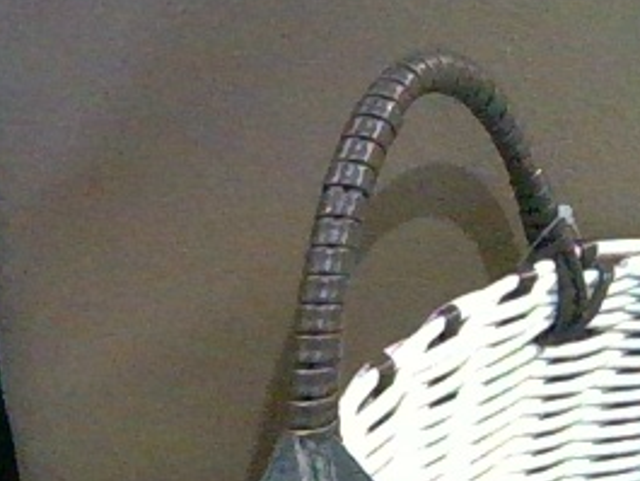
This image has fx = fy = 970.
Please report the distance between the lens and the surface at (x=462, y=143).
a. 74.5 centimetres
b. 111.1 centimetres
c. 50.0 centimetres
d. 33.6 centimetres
d
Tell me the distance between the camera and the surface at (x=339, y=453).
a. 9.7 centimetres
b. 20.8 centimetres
a
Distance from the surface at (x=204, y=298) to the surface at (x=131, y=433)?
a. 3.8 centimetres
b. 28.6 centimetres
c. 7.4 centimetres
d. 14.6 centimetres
c
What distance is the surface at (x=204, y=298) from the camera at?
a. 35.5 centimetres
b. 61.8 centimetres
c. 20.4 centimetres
a
